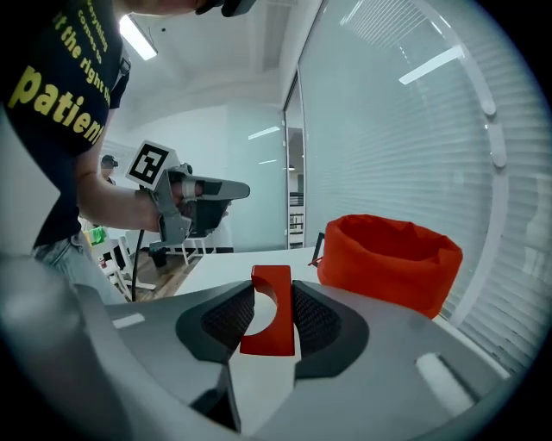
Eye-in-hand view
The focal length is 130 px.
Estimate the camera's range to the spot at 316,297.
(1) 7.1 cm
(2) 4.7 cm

1

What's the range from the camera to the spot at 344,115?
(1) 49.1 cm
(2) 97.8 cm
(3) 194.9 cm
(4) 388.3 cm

1

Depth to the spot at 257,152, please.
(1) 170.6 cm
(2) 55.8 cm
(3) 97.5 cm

1

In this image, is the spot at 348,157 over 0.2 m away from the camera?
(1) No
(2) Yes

2

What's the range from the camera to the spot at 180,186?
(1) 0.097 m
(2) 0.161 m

2

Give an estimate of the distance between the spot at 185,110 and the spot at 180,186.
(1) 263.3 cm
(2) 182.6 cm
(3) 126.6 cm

1

